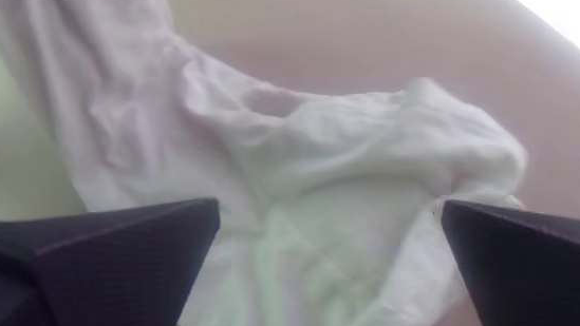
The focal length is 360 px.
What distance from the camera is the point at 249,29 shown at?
1.022ft

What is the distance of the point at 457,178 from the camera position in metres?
0.206

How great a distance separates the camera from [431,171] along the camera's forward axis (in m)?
0.205

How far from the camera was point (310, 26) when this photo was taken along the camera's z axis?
1.006 ft

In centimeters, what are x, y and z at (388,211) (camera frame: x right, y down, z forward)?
(5.9, 3.1, 21.7)

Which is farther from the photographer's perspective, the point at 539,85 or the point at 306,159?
the point at 539,85

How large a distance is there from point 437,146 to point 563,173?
0.147m

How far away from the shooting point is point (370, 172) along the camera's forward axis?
0.709 ft

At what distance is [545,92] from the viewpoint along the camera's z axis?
26.4 centimetres

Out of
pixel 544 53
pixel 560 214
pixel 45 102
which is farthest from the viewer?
pixel 544 53

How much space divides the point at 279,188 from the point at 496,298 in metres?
0.168

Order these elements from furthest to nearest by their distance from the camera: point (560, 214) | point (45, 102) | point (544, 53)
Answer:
point (544, 53) > point (560, 214) > point (45, 102)

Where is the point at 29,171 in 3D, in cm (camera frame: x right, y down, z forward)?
(-25.6, 1.8, 28.8)

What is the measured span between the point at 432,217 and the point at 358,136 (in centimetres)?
6.7

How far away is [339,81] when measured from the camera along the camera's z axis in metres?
0.286

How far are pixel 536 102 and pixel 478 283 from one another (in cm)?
25.7

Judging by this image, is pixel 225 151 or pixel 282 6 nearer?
pixel 225 151

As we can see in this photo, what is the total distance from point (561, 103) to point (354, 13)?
21.3 cm

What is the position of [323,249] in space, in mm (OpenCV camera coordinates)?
(21, 56, 229)

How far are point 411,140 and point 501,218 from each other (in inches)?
5.36

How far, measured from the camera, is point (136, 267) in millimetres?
70

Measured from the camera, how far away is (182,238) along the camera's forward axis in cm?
8.9

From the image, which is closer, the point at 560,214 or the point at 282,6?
the point at 560,214
